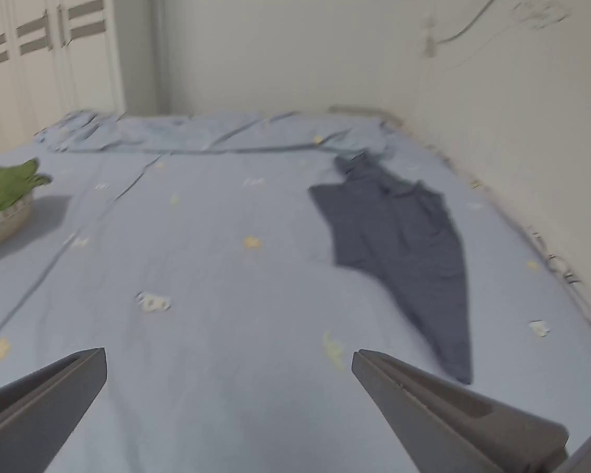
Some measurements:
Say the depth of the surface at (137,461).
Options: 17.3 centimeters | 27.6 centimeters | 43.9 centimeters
17.3 centimeters
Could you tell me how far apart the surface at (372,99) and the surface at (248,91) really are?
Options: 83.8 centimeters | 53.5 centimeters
83.8 centimeters
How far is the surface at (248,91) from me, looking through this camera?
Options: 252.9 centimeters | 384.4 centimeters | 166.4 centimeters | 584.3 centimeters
166.4 centimeters
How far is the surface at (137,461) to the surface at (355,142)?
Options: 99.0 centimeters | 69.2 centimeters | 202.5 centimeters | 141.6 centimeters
99.0 centimeters
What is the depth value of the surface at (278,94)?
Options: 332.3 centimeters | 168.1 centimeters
168.1 centimeters
